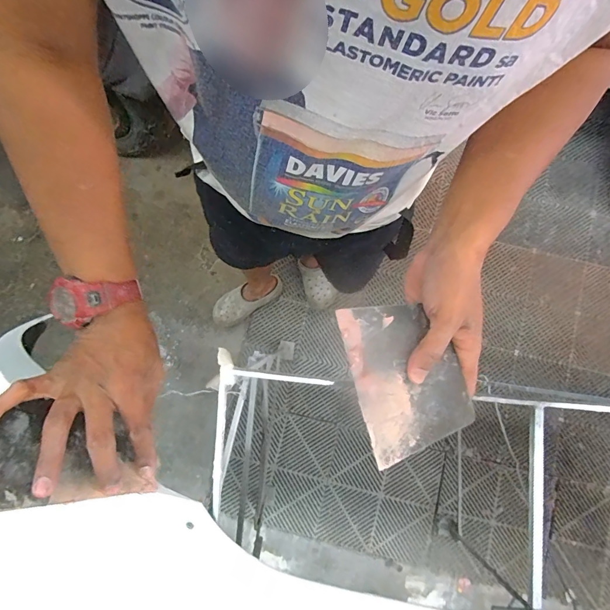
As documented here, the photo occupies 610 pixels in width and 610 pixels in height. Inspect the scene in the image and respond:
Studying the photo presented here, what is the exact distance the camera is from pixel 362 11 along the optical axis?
0.213 metres

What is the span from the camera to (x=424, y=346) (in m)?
0.325

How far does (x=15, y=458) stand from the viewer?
0.300m

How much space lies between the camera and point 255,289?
1246 millimetres

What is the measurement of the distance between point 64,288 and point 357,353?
28.6 cm

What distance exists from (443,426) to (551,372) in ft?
4.209

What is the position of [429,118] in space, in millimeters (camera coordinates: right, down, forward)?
(93, -139, 274)

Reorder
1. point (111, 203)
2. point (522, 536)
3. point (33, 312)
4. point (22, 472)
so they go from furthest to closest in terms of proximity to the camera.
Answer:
point (33, 312) → point (522, 536) → point (111, 203) → point (22, 472)

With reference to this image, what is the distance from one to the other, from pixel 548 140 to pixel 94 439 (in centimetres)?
48.0

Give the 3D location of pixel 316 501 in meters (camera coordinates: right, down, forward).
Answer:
(0.040, 0.684, 1.282)

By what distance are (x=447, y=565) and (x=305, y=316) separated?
97.8 centimetres

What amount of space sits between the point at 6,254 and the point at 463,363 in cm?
170.8

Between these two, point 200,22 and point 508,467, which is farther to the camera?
point 508,467

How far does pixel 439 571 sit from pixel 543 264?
117.3cm

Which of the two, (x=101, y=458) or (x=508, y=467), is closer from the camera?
(x=101, y=458)

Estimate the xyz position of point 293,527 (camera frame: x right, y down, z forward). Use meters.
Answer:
(-0.042, 0.781, 1.289)

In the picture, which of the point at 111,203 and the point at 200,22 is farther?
the point at 111,203

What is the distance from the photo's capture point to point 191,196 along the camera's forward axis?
139.6cm

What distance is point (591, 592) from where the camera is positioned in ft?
4.104

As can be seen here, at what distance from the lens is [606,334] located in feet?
4.458

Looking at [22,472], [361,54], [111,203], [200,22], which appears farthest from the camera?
[111,203]

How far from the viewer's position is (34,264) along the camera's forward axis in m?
1.408

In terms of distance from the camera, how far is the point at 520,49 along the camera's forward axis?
0.226 meters
